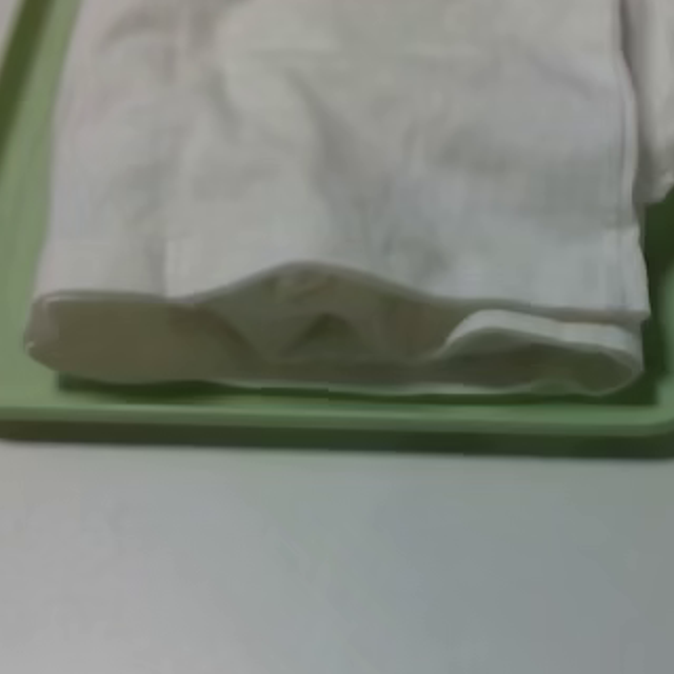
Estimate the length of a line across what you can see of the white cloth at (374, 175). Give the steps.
Real size ≈ 15.3 cm
Opposite edges: (54, 169), (640, 180)
Apparent size = √((640 − 54)² + (180 − 169)²) = 586 px
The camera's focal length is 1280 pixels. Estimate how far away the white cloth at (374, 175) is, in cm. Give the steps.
Distance from the camera = focal length × real size ÷ apparent size = 1280 × 15.3 ÷ 586 = 33.4 cm
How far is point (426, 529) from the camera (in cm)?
32.2
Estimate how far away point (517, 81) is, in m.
0.348
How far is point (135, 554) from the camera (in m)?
0.320
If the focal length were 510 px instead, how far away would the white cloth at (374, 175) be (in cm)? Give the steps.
Distance from the camera = focal length × real size ÷ apparent size = 510 × 15.3 ÷ 586 = 13.3 cm
